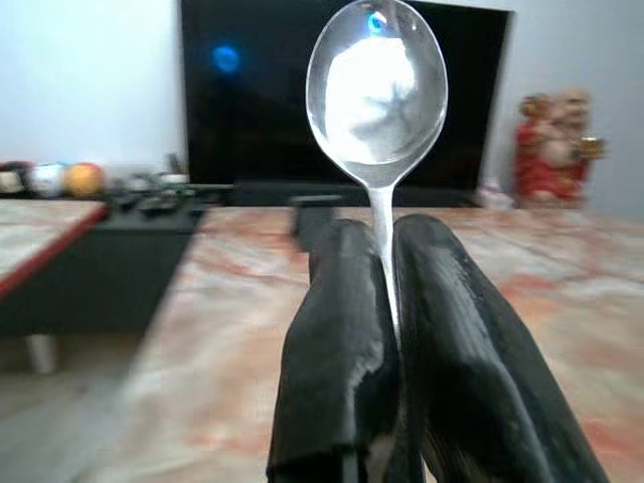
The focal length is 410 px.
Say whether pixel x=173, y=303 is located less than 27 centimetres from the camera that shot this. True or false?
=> False
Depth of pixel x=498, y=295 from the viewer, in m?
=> 0.069 metres
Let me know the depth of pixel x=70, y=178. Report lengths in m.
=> 1.325 metres
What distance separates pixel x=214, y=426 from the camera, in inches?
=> 11.1 inches
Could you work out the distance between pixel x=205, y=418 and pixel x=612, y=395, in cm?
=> 31.9 centimetres
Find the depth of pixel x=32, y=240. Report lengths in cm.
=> 57.8 centimetres
